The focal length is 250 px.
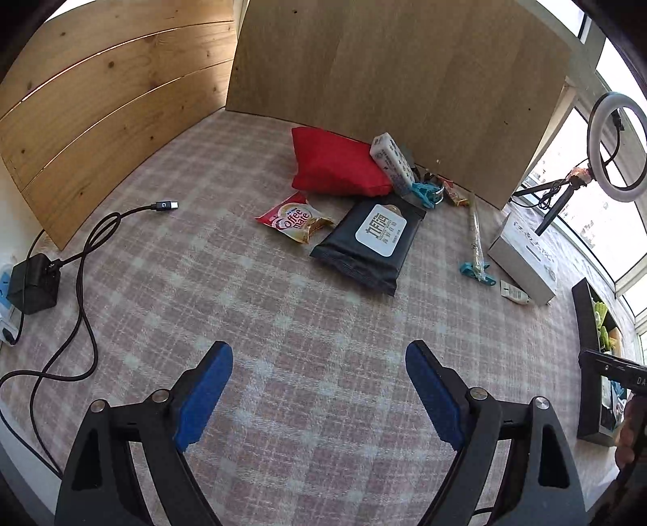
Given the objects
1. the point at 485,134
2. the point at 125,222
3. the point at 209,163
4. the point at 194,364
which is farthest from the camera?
the point at 485,134

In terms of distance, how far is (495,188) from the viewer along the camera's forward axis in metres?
0.343

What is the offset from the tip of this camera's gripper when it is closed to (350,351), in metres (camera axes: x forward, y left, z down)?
(0.051, -0.023, 0.023)

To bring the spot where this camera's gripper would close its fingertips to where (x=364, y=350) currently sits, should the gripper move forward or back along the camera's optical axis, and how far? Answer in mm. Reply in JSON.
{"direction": "forward", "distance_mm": 54}

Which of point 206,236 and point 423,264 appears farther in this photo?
point 423,264

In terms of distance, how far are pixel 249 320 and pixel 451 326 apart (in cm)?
18.2

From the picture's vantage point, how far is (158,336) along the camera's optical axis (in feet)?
0.504

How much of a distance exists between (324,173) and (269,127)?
187mm

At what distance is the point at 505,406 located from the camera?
58 mm

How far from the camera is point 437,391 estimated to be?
0.076 meters

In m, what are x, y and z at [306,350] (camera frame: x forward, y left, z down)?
(0.176, 0.010, 0.055)

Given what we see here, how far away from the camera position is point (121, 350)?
0.455 ft

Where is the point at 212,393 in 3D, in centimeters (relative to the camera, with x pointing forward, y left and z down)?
(8.4, 4.2, 4.7)

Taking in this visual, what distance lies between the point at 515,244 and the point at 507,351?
0.469 feet

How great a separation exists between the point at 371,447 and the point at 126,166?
0.391 m

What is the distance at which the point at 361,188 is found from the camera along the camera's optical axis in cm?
24.4

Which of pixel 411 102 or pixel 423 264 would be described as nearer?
pixel 423 264

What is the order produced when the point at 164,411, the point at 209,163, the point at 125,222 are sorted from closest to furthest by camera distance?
the point at 164,411
the point at 125,222
the point at 209,163

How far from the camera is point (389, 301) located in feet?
0.696

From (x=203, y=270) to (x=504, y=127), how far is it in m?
0.468

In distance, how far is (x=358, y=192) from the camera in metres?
0.249

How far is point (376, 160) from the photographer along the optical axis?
0.844 feet

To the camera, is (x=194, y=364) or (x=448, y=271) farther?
(x=448, y=271)

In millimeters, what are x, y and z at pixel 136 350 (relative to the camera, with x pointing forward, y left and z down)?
(143, 137, 57)

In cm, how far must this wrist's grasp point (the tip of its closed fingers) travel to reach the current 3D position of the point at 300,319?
5.9

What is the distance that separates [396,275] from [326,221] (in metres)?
0.084

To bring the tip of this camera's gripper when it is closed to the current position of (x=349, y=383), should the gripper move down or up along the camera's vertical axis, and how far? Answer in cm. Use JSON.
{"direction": "down", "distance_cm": 4.4}
